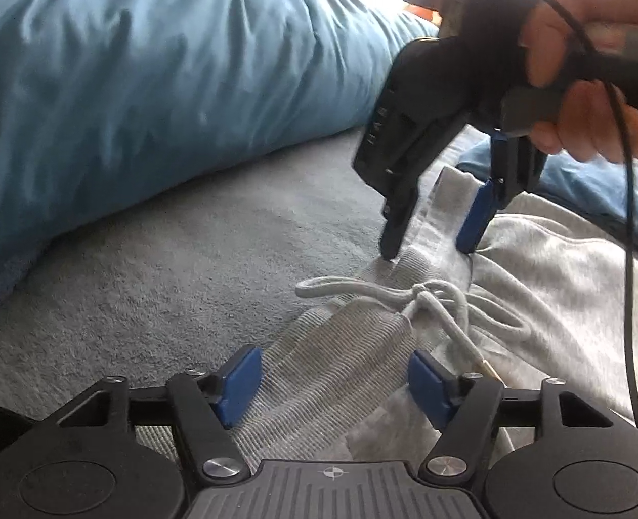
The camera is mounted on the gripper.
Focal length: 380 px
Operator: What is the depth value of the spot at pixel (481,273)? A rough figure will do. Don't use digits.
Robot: Two hundred twenty-four millimetres.
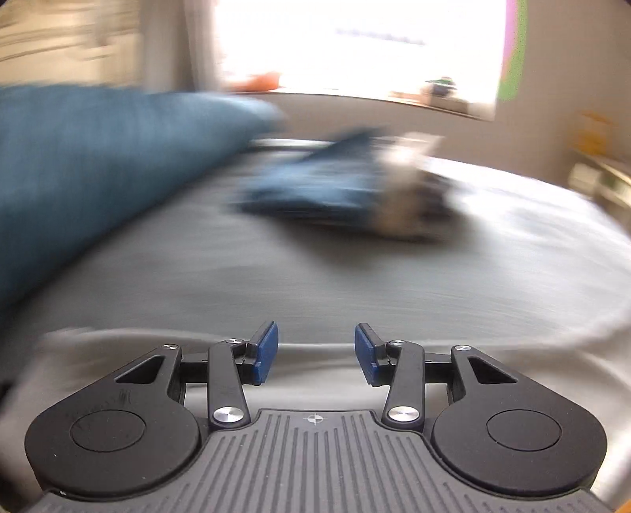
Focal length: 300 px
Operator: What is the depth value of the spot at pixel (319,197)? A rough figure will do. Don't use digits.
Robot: Four hundred millimetres.
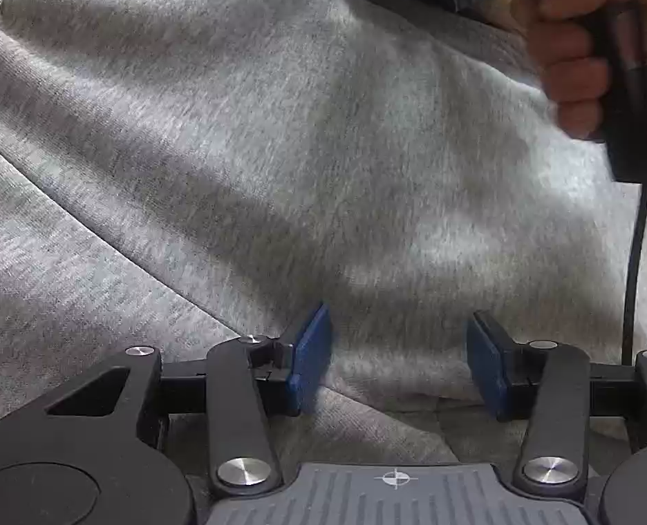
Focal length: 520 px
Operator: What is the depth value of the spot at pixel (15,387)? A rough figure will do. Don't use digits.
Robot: One hundred two millimetres.
